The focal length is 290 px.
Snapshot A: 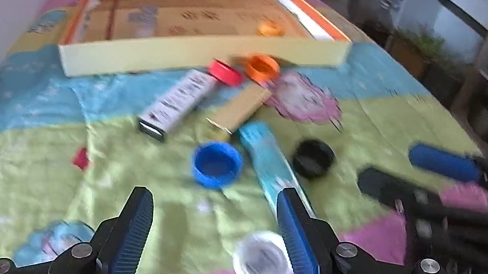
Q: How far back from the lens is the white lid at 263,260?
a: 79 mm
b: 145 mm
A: b
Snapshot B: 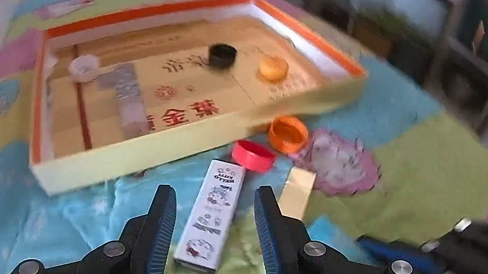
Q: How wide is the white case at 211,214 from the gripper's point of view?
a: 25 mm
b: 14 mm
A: a
